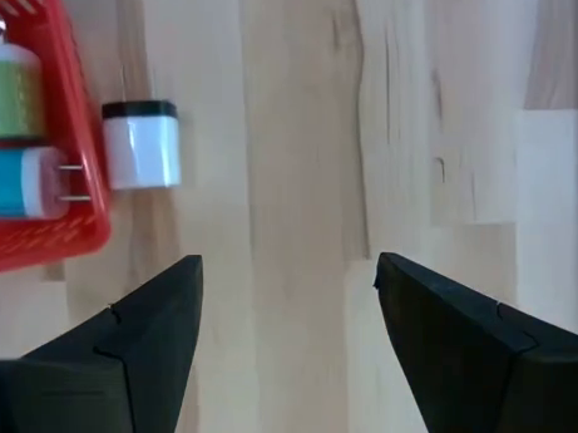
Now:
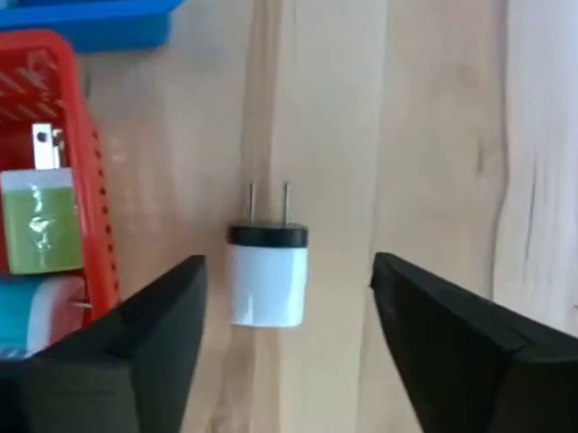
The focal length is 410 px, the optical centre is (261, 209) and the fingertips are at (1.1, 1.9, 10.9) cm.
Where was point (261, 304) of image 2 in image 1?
[138, 164]
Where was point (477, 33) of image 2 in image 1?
out of view
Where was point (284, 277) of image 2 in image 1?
[155, 139]
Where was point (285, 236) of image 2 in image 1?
[150, 104]
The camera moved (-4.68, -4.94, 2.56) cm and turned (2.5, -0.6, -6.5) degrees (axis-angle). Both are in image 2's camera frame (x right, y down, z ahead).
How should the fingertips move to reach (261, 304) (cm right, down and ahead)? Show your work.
In image 1: (138, 164)
Lens distortion: small
Without the rotation = (138, 164) rotated by (-2.5, 0.6, 6.5) degrees = (148, 169)
Shift in y = 169 - 304 = -135 px
Pixels from centre = 169 - 209 = -40 px
Depth = (focal length * move down - pixels from centre * move ahead) / shift = (410 * (-4.94) - (-40) * 2.56) / (-135) = (-2025.4 - (-102.4)) / (-135) = -1923 / (-135) = 14.2 cm
Right of the camera = (x - centre x) * depth / focal length = (261 - 261) * 14.2 / 410 = 0.0 cm
Down from the camera = (y - centre y) * depth / focal length = (304 - 209) * 14.2 / 410 = 3.3 cm
Offset = (right, down, depth) - fingertips = (0.0, 3.3, 14.2) - (1.1, 1.9, 10.9) = (-1.1, 1.4, 3.3) cm
Would the fingertips close on that exact spot? no
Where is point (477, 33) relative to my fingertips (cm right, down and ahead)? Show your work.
In image 1: out of view, so can't triangulate
Estimated depth: about 17.2 cm
Right of the camera: about 9.2 cm
Down from the camera: about -7.5 cm
Offset = (right, down, depth) - fingertips = (9.2, -7.5, 17.2) - (1.1, 1.9, 10.9) = (8.1, -9.4, 6.3) cm
Would the fingertips close on that exact spot? no
